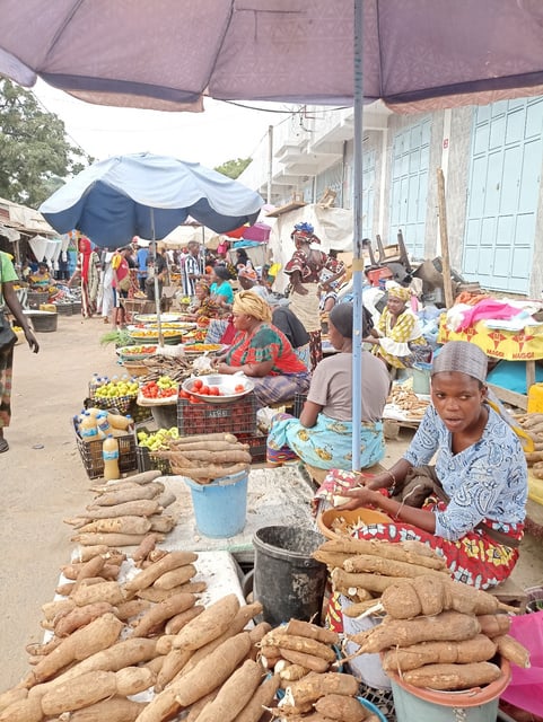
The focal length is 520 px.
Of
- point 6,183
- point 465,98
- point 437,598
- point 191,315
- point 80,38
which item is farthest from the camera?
point 6,183

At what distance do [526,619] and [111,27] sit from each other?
3.33 meters

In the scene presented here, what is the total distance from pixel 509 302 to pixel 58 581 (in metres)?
5.62

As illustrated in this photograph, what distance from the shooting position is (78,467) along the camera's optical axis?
5207 mm

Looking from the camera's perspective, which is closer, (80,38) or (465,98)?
(80,38)

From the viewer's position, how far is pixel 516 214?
7.90m

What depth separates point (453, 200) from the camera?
388 inches

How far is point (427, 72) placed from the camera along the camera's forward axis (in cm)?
297

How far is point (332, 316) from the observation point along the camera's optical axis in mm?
3814

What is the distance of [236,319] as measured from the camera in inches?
204

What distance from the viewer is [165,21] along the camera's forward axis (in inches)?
103

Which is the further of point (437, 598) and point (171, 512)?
point (171, 512)

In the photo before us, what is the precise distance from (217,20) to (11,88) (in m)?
26.5

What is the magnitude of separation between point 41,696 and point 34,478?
11.5 feet

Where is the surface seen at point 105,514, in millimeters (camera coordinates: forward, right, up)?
(2965, -944, -876)

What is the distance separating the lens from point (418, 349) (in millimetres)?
7062

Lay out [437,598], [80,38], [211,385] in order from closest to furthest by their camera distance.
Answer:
[437,598] < [80,38] < [211,385]

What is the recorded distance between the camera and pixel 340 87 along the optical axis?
313 cm

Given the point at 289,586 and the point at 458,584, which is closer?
the point at 458,584

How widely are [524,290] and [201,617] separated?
7423 mm

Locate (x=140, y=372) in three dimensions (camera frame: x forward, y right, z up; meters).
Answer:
(6.70, -1.68, -0.15)

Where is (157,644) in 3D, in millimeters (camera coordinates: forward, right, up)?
(2045, -447, -1114)

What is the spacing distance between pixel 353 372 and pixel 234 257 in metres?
22.8
